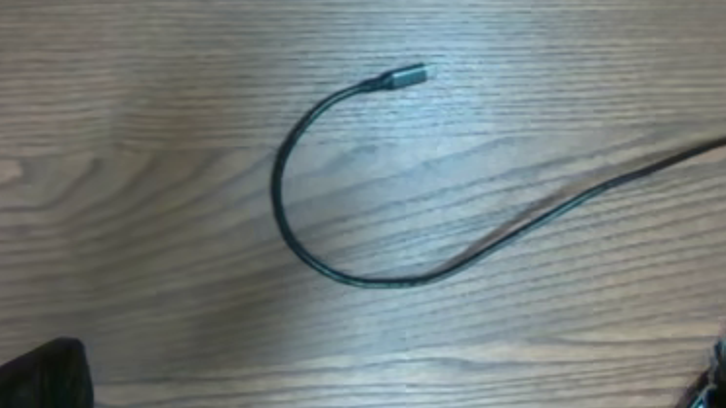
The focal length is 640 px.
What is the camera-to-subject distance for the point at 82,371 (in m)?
0.101

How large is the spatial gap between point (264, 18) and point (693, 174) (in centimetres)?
27.3

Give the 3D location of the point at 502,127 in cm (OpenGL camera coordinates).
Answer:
(8.2, 4.5, -36.5)

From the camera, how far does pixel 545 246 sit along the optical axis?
0.373 m

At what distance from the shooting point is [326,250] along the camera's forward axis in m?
0.362

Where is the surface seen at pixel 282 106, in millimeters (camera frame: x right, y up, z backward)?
(-44, 55, -354)

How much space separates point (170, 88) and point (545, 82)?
212 millimetres

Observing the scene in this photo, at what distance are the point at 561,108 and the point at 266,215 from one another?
0.597 feet

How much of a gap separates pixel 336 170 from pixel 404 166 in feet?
0.127

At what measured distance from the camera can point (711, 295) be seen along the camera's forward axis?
384 mm

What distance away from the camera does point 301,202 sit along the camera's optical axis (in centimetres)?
35.9

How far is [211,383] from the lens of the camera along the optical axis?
36.3 cm

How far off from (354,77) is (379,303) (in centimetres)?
12.9

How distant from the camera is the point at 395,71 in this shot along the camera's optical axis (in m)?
0.350

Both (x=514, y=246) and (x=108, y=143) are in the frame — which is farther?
(x=514, y=246)

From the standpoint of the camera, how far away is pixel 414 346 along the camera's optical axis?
0.371m

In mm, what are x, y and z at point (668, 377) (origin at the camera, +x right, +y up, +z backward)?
(189, -107, -386)

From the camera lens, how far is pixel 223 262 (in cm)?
35.8

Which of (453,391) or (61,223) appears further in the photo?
(453,391)

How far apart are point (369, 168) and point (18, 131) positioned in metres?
0.187
